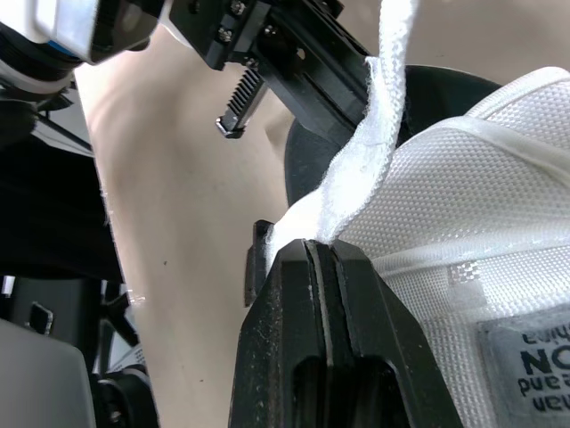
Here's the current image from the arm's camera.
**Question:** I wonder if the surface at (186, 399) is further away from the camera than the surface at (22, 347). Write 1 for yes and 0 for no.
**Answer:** 0

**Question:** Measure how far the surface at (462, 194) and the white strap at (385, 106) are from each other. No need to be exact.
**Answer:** 4 centimetres

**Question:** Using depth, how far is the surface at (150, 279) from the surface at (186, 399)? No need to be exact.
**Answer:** 8 centimetres

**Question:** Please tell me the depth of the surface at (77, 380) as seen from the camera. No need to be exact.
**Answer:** 24 centimetres

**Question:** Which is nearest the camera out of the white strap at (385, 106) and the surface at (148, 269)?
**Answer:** the white strap at (385, 106)

